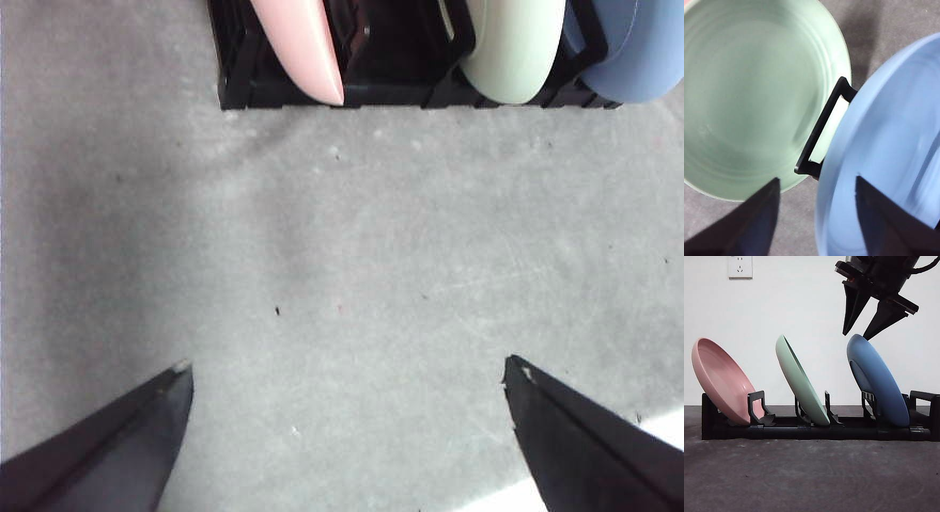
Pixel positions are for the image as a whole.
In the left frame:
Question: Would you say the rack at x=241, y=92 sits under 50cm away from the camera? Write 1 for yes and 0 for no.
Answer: 1

